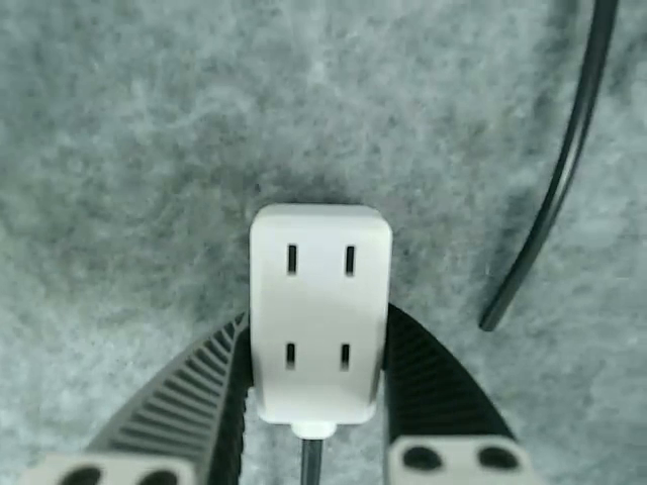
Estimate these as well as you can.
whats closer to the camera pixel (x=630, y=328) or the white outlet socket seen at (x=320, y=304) white outlet socket seen at (x=320, y=304)
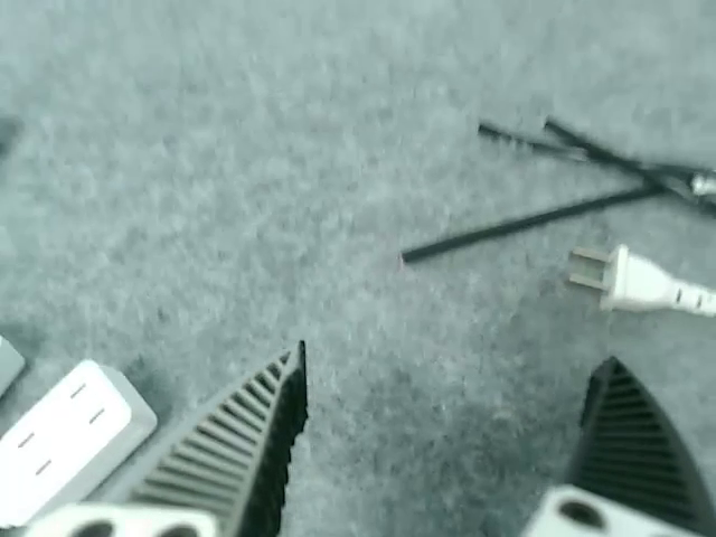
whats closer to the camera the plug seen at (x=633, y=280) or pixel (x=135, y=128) plug seen at (x=633, y=280)
